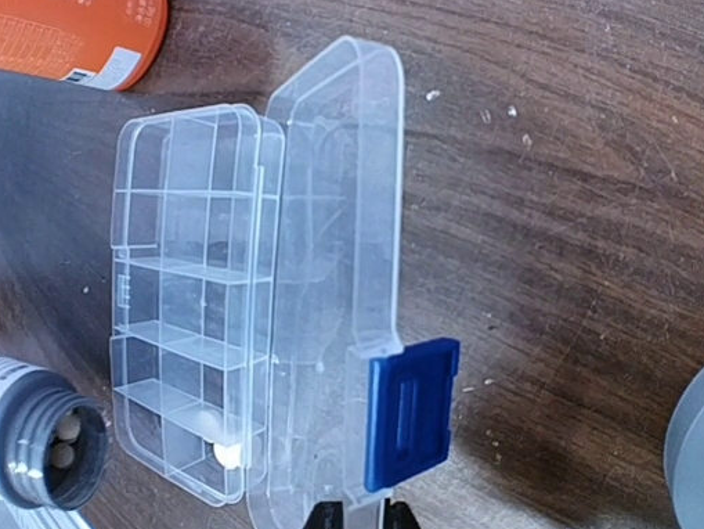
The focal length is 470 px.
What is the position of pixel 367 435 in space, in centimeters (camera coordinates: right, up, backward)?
(0.2, -2.8, -7.4)

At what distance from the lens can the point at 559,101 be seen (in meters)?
0.10

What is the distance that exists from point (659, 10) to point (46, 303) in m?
0.30

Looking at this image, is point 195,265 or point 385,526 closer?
point 385,526

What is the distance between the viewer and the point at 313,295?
0.13 metres

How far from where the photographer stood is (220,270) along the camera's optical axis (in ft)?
0.46

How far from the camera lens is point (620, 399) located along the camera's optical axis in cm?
9.5

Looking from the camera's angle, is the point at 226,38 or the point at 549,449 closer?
the point at 549,449

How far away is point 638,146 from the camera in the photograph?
0.09 m

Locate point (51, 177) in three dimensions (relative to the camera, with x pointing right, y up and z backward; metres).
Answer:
(-0.166, 0.048, -0.221)

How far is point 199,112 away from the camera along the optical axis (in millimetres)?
132

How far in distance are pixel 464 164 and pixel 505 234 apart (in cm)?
2.0

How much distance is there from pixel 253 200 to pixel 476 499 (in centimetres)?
10.3

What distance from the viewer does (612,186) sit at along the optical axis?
95 millimetres

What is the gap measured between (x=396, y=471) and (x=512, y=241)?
0.06 m

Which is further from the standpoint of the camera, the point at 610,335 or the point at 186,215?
the point at 186,215

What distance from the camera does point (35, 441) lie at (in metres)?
0.11

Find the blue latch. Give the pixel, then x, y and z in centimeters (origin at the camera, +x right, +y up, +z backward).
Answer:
(410, 411), at (1.0, -2.5, -7.6)
